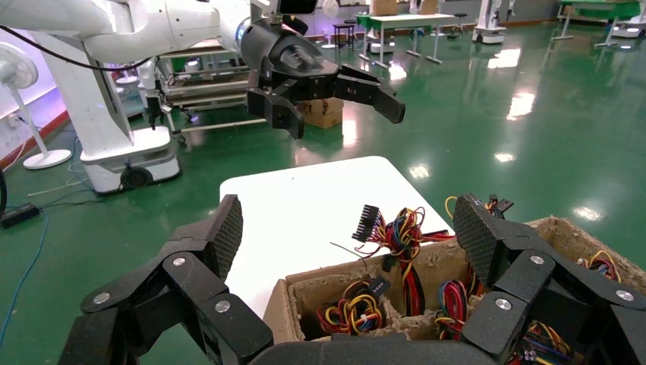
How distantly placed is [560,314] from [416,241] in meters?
0.32

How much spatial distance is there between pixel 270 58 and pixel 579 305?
1.190 ft

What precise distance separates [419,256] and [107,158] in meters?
2.07

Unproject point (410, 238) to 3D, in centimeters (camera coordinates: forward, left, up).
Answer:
(40.4, -10.5, -6.4)

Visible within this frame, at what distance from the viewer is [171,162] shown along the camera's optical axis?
2175 mm

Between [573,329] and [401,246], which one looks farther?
[401,246]

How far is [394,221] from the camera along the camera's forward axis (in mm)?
397

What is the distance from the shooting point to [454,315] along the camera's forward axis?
35.5 cm

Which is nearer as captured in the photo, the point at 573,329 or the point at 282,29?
the point at 573,329

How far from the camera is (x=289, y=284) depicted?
405mm

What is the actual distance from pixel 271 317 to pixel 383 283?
0.14m

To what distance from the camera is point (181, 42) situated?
22.71 inches

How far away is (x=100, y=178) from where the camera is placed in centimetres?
200.3

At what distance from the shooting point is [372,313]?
1.273 feet

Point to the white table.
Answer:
[321, 204]

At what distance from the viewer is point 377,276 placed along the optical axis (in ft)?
1.41

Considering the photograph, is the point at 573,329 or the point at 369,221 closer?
the point at 573,329

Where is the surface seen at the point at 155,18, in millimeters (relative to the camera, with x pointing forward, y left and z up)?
(537, 277, 274)
